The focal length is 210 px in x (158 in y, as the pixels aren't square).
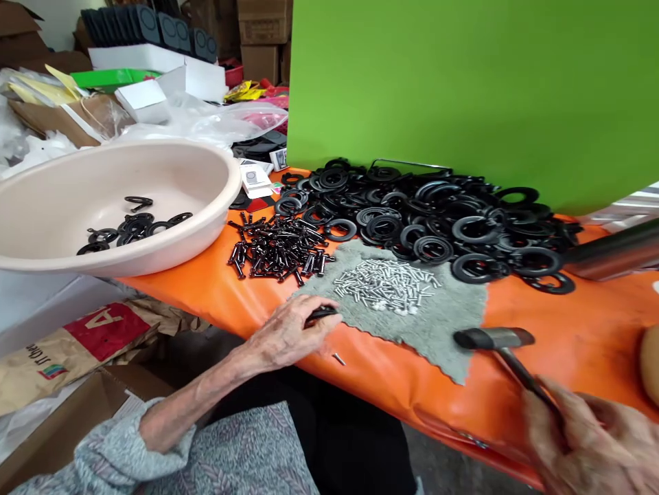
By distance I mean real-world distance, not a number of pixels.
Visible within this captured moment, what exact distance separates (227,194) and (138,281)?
256 millimetres

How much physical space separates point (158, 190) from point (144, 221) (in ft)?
0.43

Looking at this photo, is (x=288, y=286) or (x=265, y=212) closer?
(x=288, y=286)

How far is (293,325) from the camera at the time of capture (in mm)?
222

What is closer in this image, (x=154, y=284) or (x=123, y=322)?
(x=154, y=284)

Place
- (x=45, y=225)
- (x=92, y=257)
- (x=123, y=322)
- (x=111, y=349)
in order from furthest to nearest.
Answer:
1. (x=123, y=322)
2. (x=111, y=349)
3. (x=45, y=225)
4. (x=92, y=257)

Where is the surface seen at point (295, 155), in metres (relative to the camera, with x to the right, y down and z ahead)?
(-0.084, -0.304, 0.534)

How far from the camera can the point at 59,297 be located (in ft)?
1.34

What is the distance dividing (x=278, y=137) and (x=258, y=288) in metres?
0.54

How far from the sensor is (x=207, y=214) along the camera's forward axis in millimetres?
239

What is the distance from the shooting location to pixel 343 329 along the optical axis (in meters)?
0.31

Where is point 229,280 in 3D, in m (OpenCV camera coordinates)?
(-0.162, 0.074, 0.325)

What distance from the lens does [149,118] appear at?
1.396 feet

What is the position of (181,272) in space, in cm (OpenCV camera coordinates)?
(-24.8, 5.8, 31.2)

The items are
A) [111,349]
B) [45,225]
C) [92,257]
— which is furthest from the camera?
[111,349]

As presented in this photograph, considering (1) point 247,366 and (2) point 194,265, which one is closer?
(1) point 247,366

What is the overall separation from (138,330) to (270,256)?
55.0 centimetres

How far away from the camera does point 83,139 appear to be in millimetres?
376

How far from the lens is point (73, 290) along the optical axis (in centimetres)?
43.9

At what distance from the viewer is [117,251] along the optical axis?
173 mm

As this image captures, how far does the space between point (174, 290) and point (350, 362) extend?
0.29 m

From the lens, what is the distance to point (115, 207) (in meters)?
0.35

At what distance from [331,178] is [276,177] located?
16.5cm
